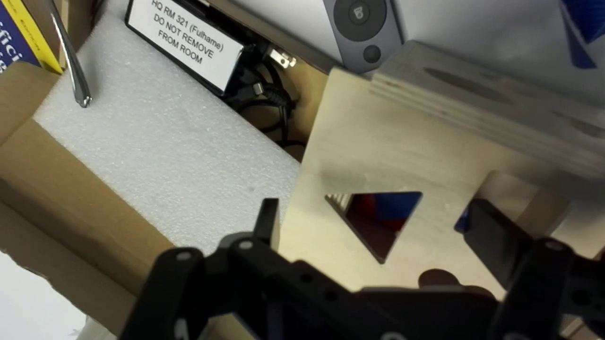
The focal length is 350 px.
Looking through the camera, the lid located at (378, 137) is about 6.8 in away.
The range from the camera to pixel (221, 209) is 10.9 in.
The camera depth at pixel (95, 240) is 11.4 in.
From where the picture was taken, pixel (76, 143) is about 11.7 in away.
From the lens, pixel (160, 198) is about 11.2 in away.
The picture puts pixel (482, 133) at a depth of 6.0 in.
Seen from the camera, pixel (279, 320) lies at a depth of 3.9 in.
